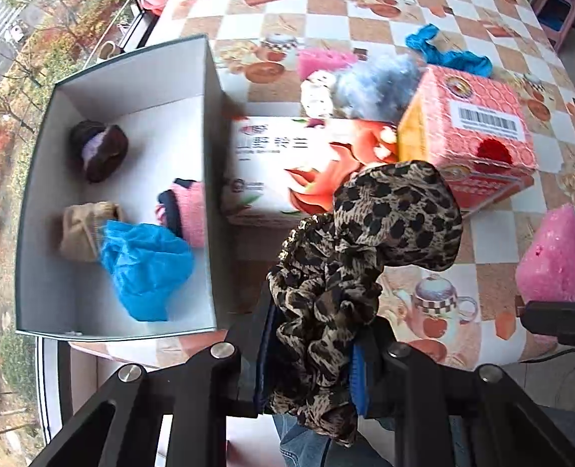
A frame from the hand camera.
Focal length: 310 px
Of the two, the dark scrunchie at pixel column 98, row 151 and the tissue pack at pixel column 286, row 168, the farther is the dark scrunchie.
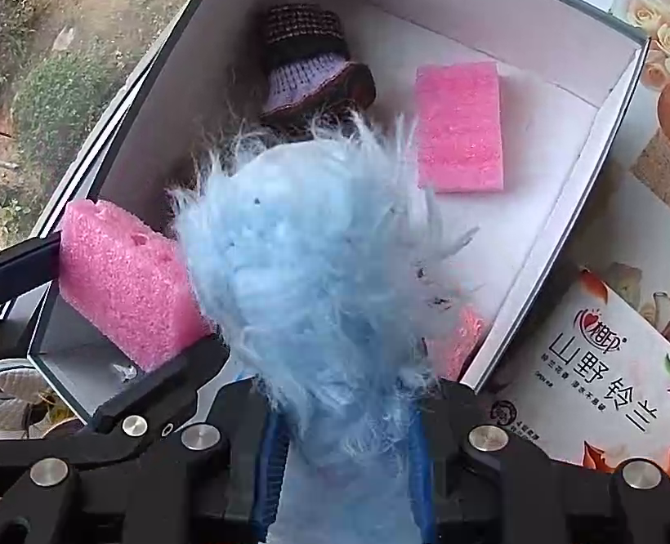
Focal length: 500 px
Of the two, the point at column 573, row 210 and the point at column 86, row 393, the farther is the point at column 86, row 393.
